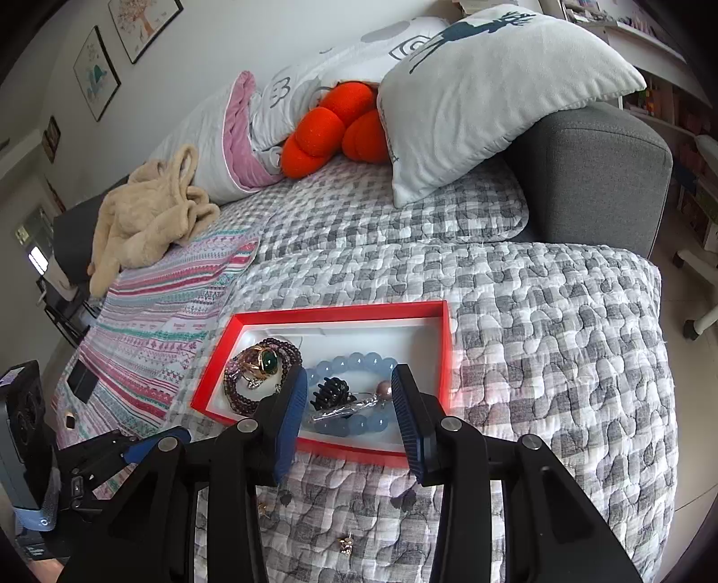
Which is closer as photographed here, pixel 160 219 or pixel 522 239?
pixel 522 239

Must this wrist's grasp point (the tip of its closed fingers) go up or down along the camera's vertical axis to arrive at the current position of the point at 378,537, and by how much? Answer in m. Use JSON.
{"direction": "down", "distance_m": 0.108}

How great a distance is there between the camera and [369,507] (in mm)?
141

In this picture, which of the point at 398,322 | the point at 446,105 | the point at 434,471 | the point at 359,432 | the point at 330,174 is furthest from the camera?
the point at 330,174

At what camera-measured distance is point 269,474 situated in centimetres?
6.0

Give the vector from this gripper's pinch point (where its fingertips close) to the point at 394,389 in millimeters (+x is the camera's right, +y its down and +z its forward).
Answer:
(17, 0, -17)

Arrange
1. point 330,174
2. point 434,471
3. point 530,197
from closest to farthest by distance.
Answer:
point 434,471 → point 530,197 → point 330,174

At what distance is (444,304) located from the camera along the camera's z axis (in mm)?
158

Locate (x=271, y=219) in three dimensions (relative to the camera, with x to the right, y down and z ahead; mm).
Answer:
(-164, -172, 534)

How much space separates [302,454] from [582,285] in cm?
27.3

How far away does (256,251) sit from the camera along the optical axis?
454mm

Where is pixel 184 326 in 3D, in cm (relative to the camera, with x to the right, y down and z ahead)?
(-31.2, 4.4, 44.8)

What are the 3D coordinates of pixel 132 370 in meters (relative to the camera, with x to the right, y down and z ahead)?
(-0.467, 0.144, 0.438)

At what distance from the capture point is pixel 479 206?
0.323 m

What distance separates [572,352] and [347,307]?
17.4 centimetres

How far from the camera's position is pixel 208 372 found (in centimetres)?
19.8

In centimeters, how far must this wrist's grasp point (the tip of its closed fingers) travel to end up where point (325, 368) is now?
5.1

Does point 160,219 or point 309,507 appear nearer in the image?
point 309,507

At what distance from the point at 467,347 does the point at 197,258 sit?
638mm

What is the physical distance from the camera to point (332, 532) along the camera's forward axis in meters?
0.133

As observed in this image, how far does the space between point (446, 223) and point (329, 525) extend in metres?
0.345

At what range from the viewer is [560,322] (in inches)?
6.84

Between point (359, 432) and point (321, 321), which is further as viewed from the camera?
point (321, 321)

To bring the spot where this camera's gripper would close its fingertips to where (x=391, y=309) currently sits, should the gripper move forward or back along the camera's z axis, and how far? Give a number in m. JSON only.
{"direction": "forward", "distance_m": 0.047}

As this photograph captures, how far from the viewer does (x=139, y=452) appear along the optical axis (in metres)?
0.137

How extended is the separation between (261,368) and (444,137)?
1.041 ft
